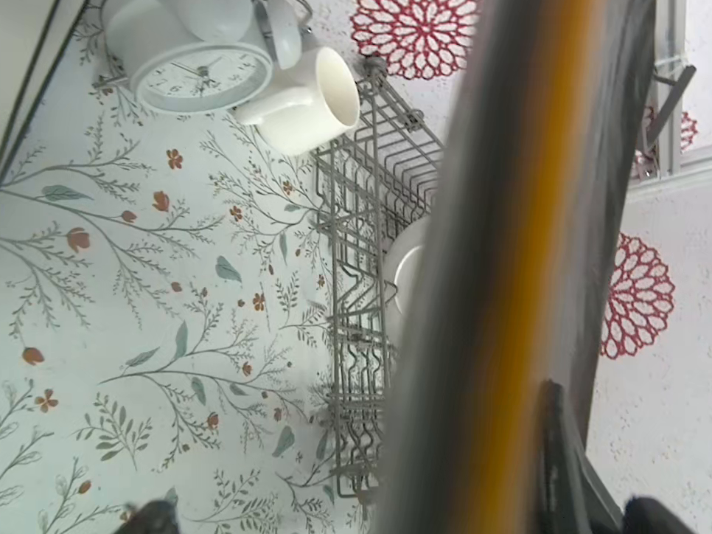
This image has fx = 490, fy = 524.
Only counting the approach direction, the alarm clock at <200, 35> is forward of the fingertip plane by 0.265m.
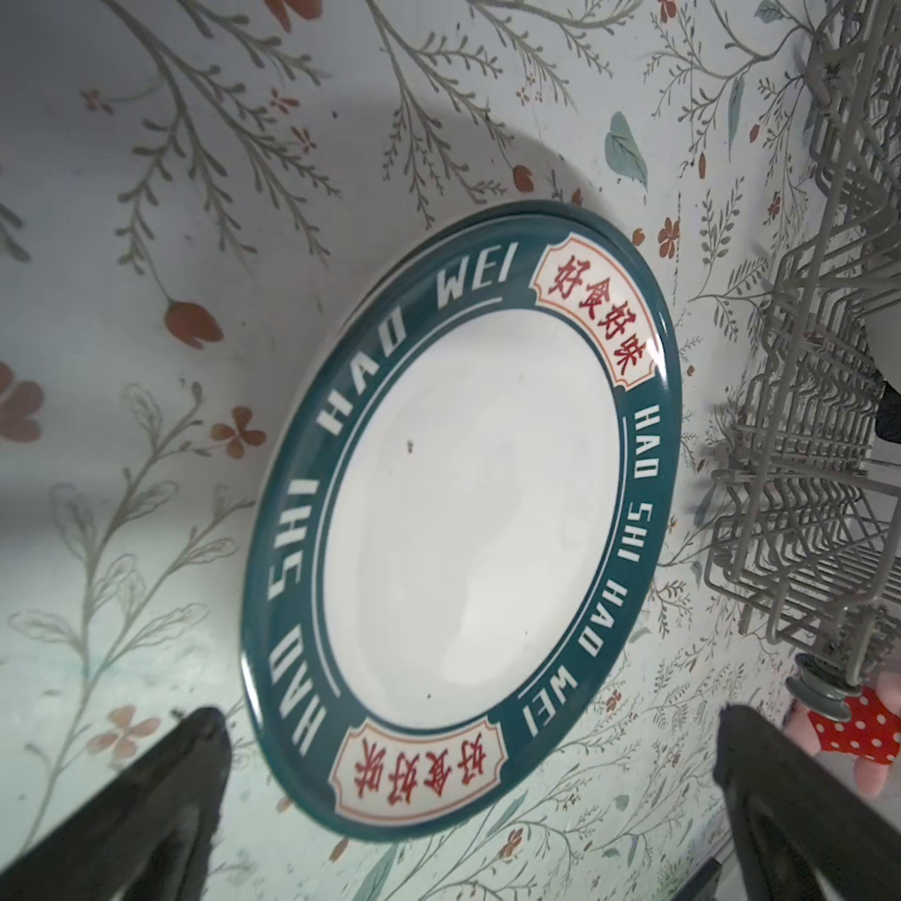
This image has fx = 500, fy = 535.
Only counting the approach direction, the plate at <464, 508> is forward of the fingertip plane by 0.070m.
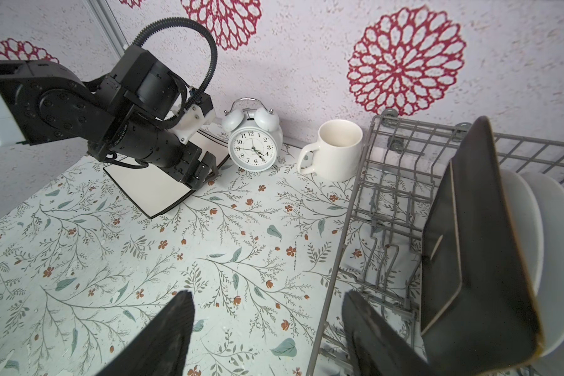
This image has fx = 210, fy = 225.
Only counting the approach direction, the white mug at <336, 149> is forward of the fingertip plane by 0.299m.
